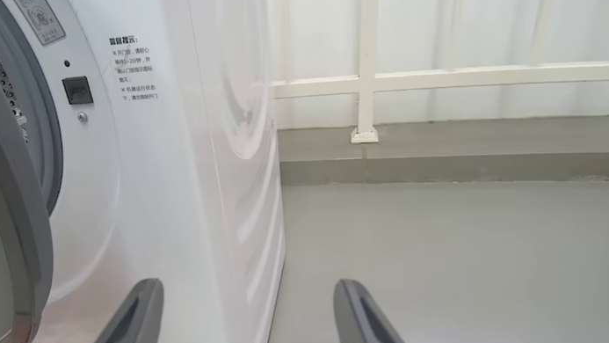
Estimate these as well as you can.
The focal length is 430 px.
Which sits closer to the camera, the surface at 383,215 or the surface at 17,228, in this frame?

The surface at 17,228 is closer.

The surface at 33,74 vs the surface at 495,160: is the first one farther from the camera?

No.

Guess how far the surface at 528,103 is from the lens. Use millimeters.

It's 1393 millimetres away.

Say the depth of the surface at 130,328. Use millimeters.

Around 81 millimetres.

